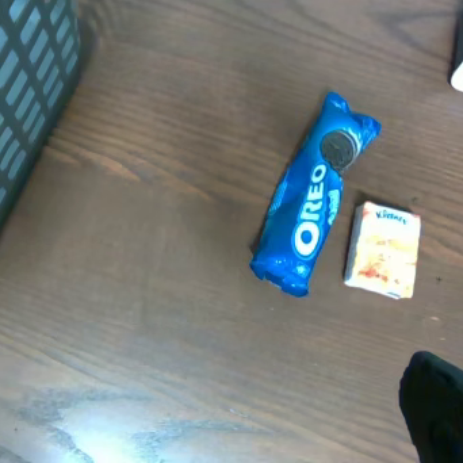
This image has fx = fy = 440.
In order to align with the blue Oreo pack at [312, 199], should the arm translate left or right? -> That's right.
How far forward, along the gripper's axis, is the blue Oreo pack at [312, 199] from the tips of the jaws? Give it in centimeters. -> Roughly 28.6 centimeters ahead of the tips.
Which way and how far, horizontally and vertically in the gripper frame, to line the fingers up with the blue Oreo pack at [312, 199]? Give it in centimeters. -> Shift 10.7 centimeters right and 8.2 centimeters down.
